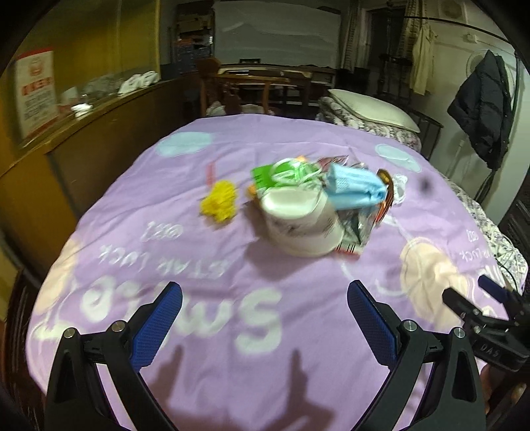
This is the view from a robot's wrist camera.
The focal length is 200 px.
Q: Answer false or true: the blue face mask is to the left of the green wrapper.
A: false
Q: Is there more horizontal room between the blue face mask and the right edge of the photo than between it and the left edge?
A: no
